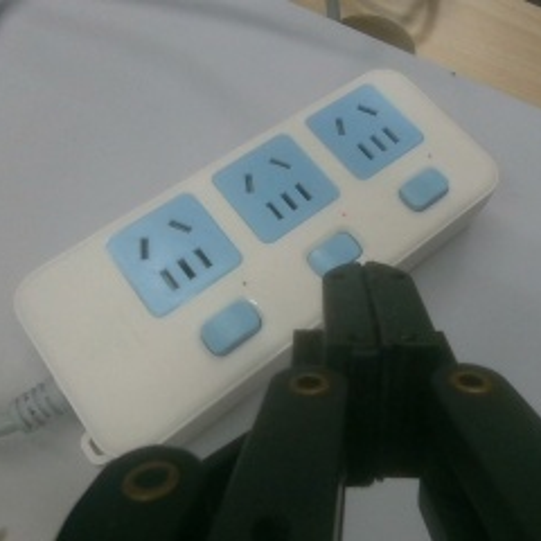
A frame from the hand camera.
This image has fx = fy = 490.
What's the real length of the small blue switch button at pixel (x=231, y=325), longest dimension? close to 0.7 inches
How far away does the white power strip at pixel (x=165, y=309) sit from the point where this was shot? 6.0 inches from the camera.
Grasp planning: width of the small blue switch button at pixel (x=231, y=325)? Somewhere near 0.4 inches.
